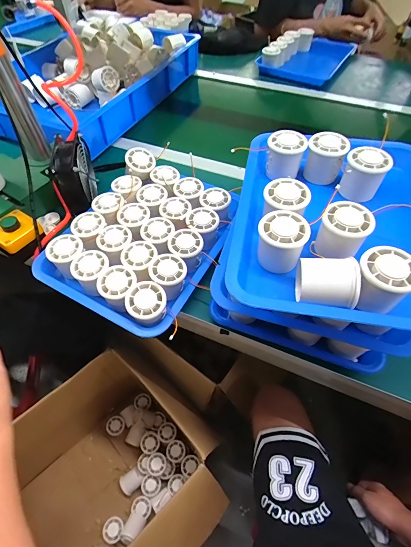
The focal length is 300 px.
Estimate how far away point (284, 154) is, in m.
0.429
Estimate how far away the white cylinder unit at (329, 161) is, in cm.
45.5
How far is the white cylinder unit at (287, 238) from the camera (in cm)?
35.9
